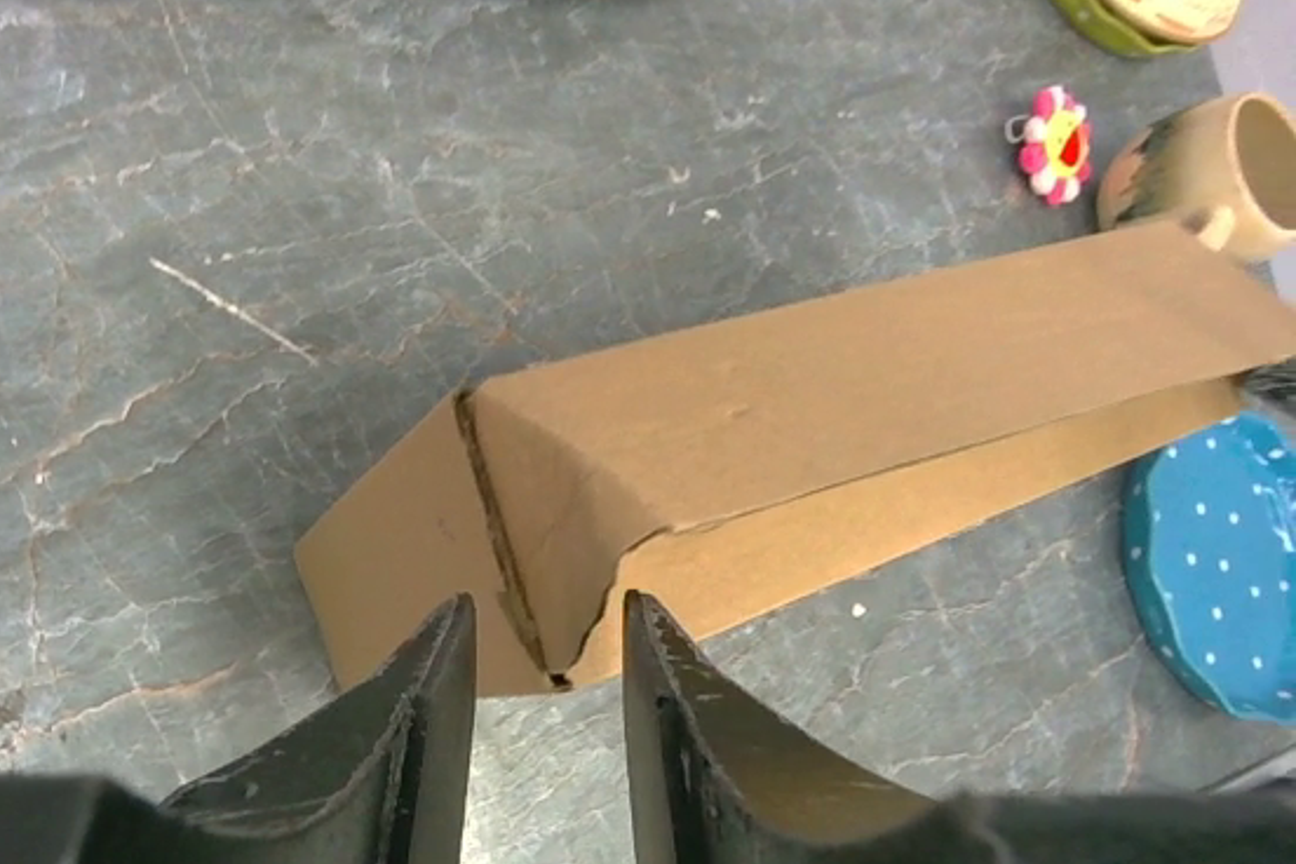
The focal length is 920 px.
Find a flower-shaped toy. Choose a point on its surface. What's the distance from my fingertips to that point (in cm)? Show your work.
Where the fingertips would meet: at (547, 614), depth ≈ 14.9 cm
Flower-shaped toy: at (1053, 132), depth ≈ 54.1 cm
Forward = object depth − fingertip depth = 54.1 − 14.9 = 39.2 cm
Right of the fingertips ≈ 29.6 cm
Down from the fingertips ≈ -23.6 cm
Distance = √(forward² + right² + down²) = √(39.2² + 29.6² + (-23.6)²) = 54.5 cm
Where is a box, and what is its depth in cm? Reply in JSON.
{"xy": [729, 466], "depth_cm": 15.7}
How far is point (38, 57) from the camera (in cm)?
32.4
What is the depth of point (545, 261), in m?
0.400
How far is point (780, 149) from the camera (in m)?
0.472
